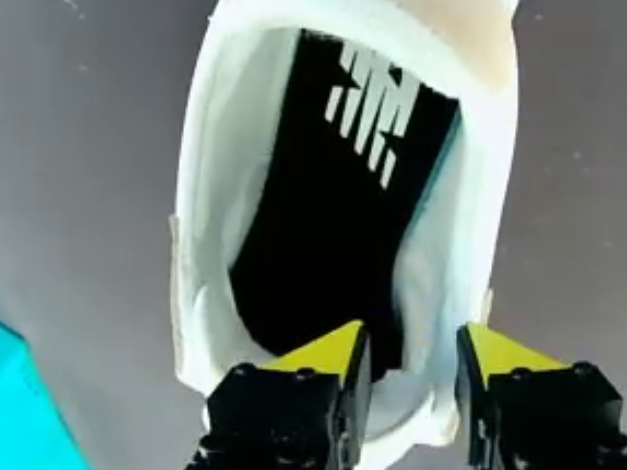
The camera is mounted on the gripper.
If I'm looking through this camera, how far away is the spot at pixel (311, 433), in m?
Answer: 0.076
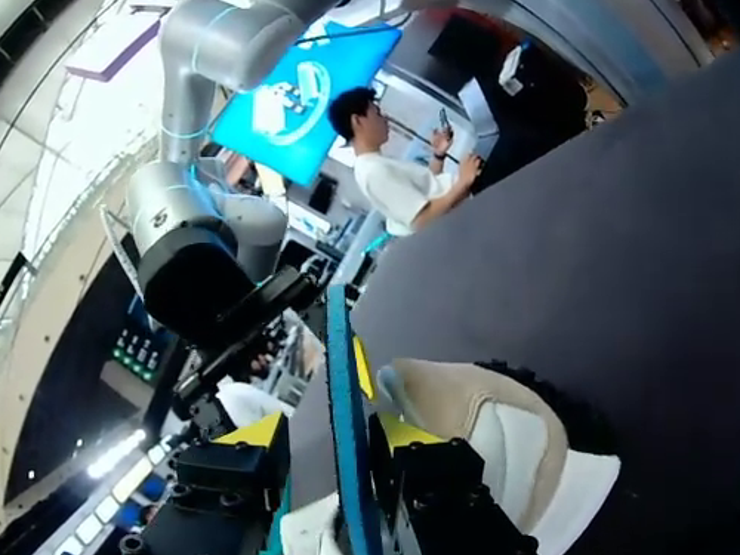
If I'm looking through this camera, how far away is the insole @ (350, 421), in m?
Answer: 0.082
